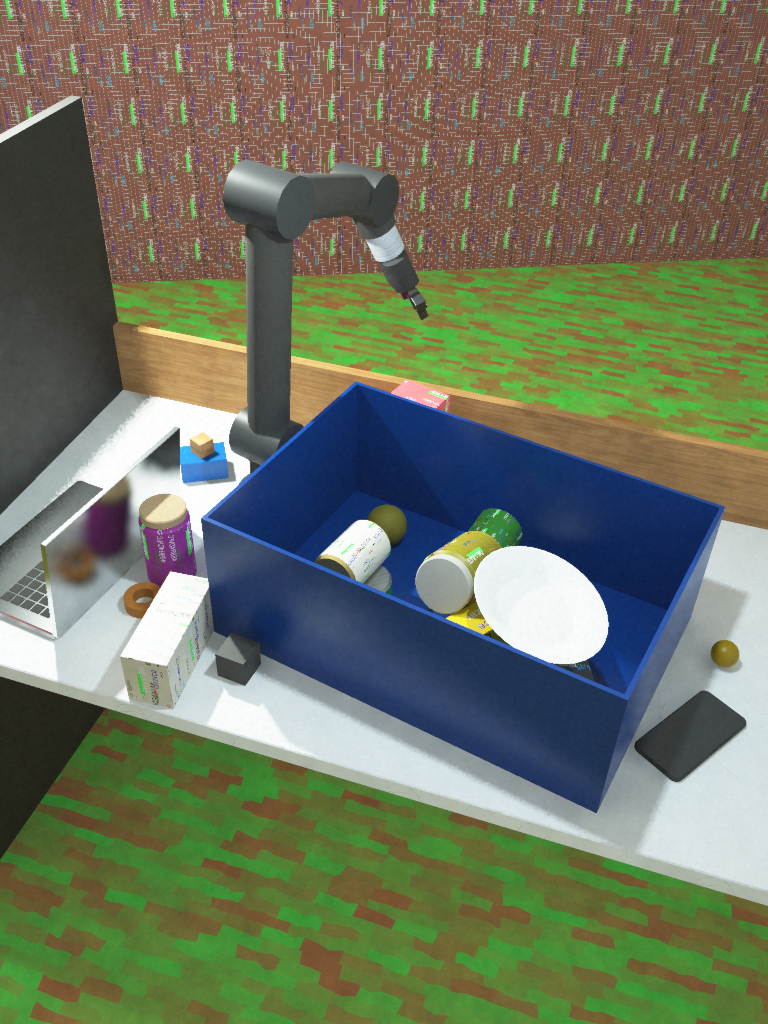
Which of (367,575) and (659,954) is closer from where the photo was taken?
(367,575)

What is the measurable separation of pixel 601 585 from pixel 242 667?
579mm

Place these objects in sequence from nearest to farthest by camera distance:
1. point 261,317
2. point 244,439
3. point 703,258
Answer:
1. point 261,317
2. point 244,439
3. point 703,258

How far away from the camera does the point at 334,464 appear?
1644mm

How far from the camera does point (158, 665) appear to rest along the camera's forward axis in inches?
52.31

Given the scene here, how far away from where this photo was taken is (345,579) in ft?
4.167

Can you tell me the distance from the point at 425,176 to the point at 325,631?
266.4 cm

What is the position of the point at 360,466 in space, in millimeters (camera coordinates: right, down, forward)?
(-40, -77, 1717)

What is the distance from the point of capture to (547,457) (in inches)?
59.15

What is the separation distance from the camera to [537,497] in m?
1.555

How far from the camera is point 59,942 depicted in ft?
5.946

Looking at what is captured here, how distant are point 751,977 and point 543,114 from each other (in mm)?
2827

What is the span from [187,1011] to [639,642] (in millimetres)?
999

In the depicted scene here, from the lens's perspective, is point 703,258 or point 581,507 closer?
point 581,507

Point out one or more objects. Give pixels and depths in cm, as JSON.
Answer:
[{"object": "phone", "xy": [690, 735], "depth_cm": 136.0}]

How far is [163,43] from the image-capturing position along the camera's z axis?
3.230 m

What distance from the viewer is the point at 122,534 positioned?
152.1 centimetres

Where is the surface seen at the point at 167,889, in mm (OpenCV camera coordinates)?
(-406, 709, 1896)
